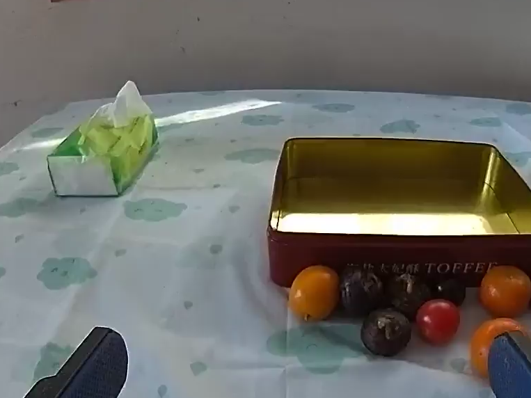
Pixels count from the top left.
Question: Suppose the red tomato at x=437, y=320 and the small orange at x=313, y=295 switched positions. On which side of the small orange at x=313, y=295 would the red tomato at x=437, y=320 then be, right or left?
Answer: left

Question: If the red tomato at x=437, y=320 tows the small orange at x=313, y=295 behind it, which way is the pair heading in the image, left or right?
Answer: right

Question: To approach the dark fruit at x=387, y=330, should a gripper at the image's centre head left or right in the picture?
Answer: right

Question: For a grab at the centre of this view, which way should the robot correct to get the dark fruit at x=387, y=330, right or left?
Answer: right

